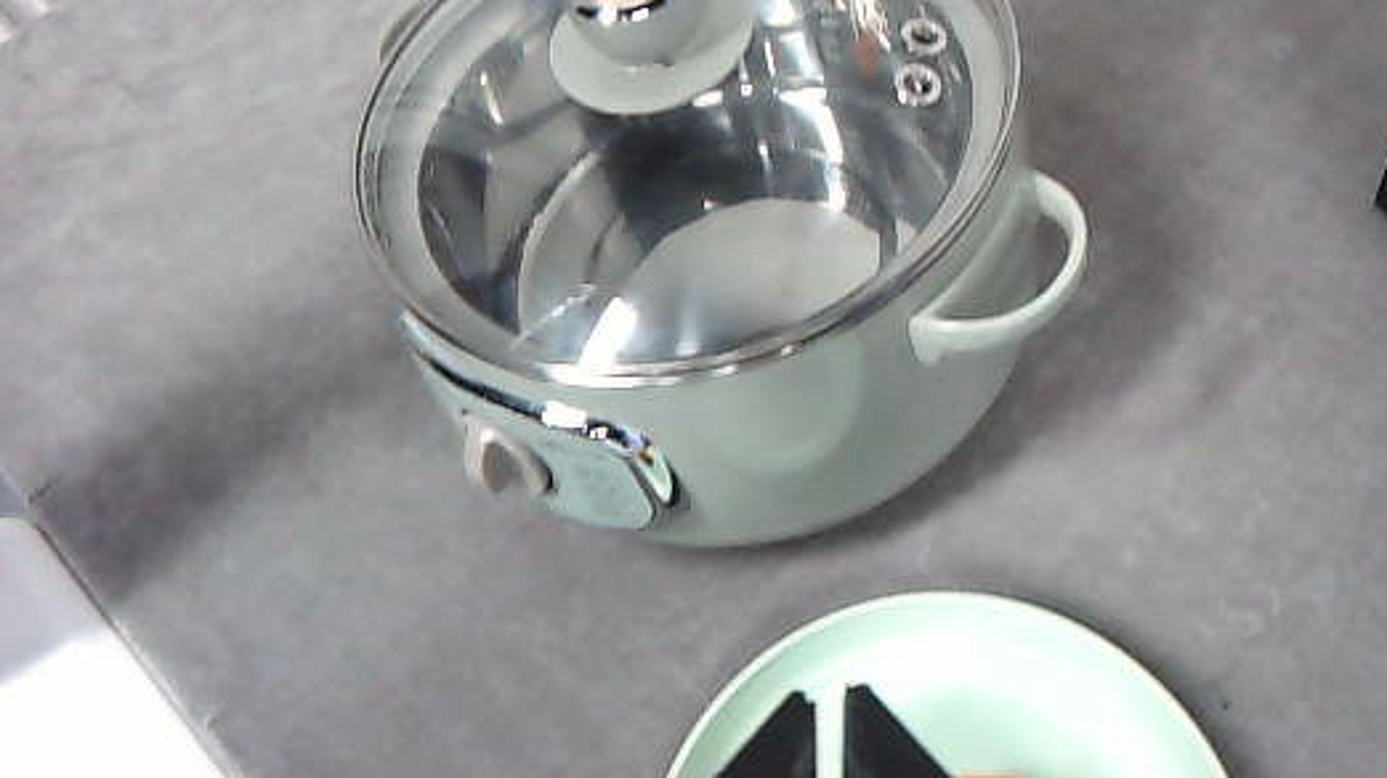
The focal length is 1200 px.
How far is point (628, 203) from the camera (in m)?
0.543
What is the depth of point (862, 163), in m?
0.523
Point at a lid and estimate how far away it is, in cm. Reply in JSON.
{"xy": [569, 200], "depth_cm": 53.3}
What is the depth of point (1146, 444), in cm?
48.6
